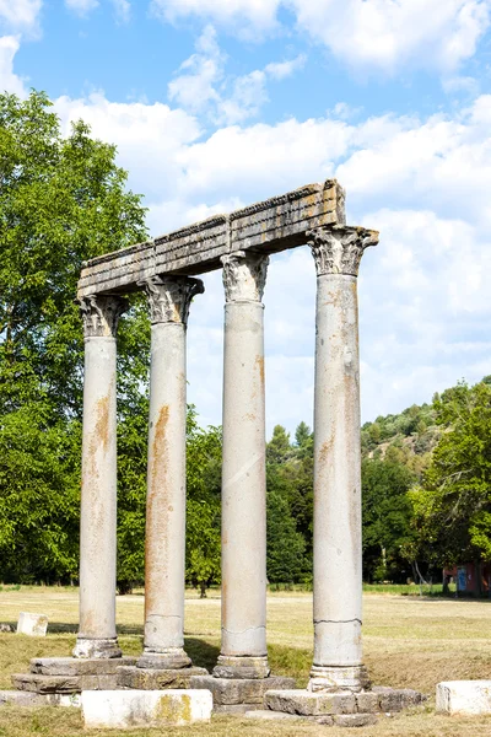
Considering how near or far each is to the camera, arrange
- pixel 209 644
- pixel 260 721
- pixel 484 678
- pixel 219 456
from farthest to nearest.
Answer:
pixel 219 456 > pixel 209 644 > pixel 484 678 > pixel 260 721

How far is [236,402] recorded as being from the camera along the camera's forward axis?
23.9m

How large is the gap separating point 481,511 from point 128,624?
36.2m

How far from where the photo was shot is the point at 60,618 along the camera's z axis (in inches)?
1933

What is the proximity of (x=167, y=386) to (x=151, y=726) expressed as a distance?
836 cm

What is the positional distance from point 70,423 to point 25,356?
2.86 metres

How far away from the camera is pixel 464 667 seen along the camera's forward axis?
27734 millimetres

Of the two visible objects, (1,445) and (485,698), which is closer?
(485,698)

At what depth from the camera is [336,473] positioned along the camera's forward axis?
2122cm

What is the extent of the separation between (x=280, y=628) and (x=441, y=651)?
47.4 ft

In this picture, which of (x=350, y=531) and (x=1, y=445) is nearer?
(x=350, y=531)

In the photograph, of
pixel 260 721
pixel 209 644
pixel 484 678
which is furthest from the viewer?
pixel 209 644

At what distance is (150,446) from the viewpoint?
86.3 feet

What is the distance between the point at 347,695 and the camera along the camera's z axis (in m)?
20.5

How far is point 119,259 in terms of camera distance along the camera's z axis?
2853 centimetres

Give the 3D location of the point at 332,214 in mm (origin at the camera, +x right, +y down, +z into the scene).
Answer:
(1629, -2900, 21969)

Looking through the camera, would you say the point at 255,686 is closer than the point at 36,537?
Yes

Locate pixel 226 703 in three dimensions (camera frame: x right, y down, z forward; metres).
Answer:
(-0.37, 6.46, 22.53)

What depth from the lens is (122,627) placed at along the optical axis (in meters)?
43.1

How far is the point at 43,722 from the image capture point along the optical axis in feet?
69.7

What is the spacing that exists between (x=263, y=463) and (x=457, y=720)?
21.5 feet

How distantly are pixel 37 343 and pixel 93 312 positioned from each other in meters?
12.3

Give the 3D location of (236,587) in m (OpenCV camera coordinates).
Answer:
(-0.18, 4.38, 23.34)
